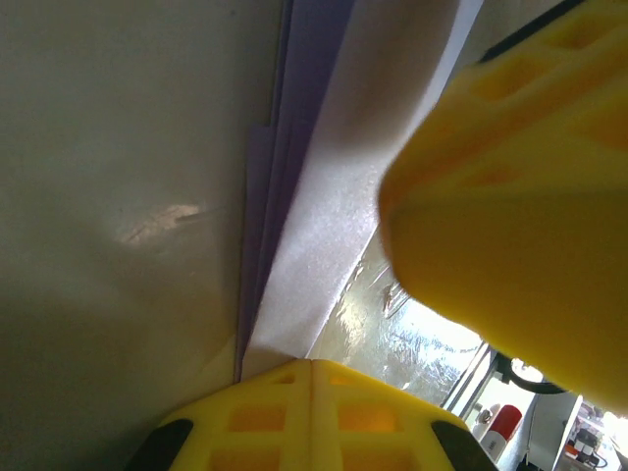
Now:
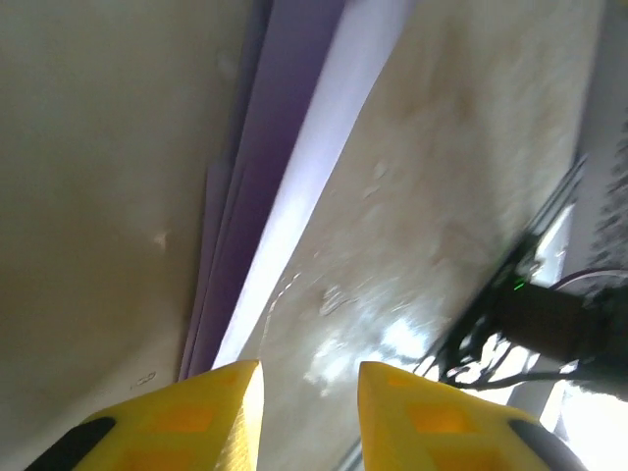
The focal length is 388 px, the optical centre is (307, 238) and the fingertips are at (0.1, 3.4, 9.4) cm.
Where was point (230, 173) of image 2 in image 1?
[274, 131]
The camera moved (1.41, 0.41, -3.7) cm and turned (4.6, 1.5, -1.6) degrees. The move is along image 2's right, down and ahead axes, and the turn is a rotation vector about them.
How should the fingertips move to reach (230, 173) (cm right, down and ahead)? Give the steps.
Match in image 1: (274, 131)
Lens distortion: small
Corrected for the turn = (274, 131) rotated by (-4.6, -1.5, 1.6) degrees = (267, 163)
Disparity in x = 267 - 230 = 37 px
Pixels from centre = 267 - 307 = -40 px
Depth = (focal length × move right - pixels from centre × move ahead) / disparity = (388 × 1.41 - (-40) × (-3.7)) / 37 = (547.08 - 148) / 37 = 399.08 / 37 = 10.8 cm
Right of the camera = (x - centre x) × depth / focal length = (230 - 307) × 10.8 / 388 = -2.1 cm
Down from the camera = (y - centre y) × depth / focal length = (173 - 238) × 10.8 / 388 = -1.8 cm
From the fingertips = (right, down, depth) - fingertips = (-2.1, -1.8, 10.8) - (0.1, 3.4, 9.4) = (-2.2, -5.2, 1.4) cm
Is that point where the fingertips would close? no
